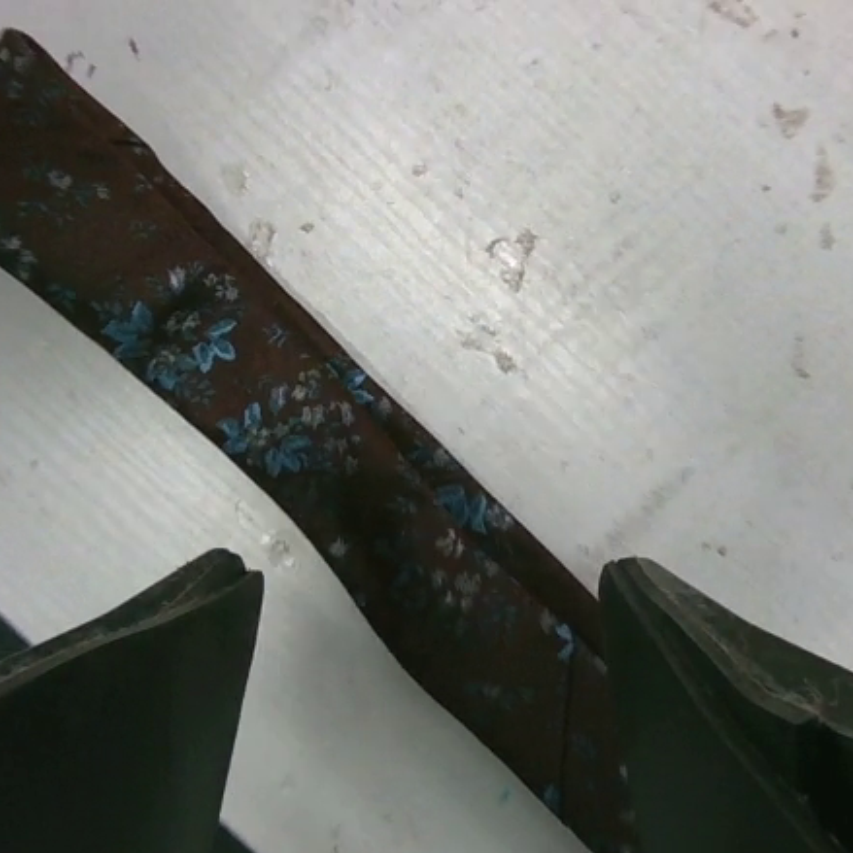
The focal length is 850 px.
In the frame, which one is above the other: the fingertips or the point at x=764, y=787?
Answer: the fingertips
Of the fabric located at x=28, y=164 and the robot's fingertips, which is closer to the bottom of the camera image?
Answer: the robot's fingertips
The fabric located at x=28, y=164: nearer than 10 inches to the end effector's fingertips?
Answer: yes
